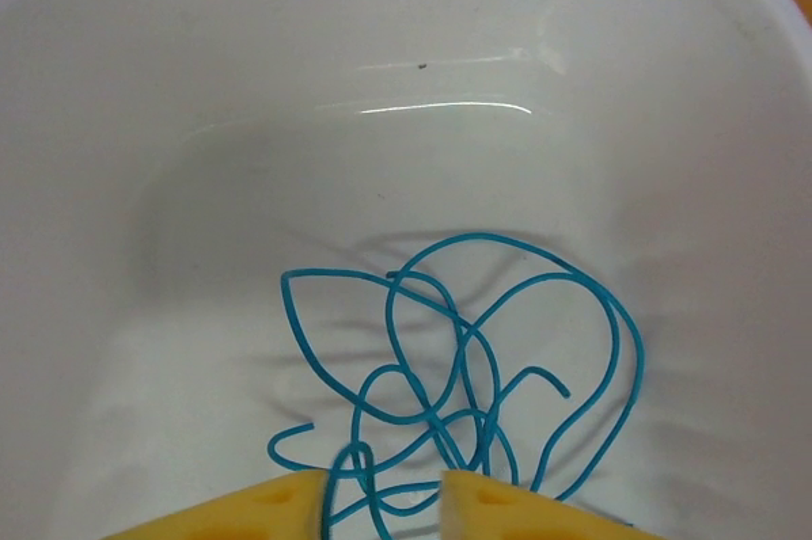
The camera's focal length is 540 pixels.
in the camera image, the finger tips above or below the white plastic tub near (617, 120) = Below.
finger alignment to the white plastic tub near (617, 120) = Right 5.9 centimetres / up 4.6 centimetres.
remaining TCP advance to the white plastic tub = 7.4 centimetres.
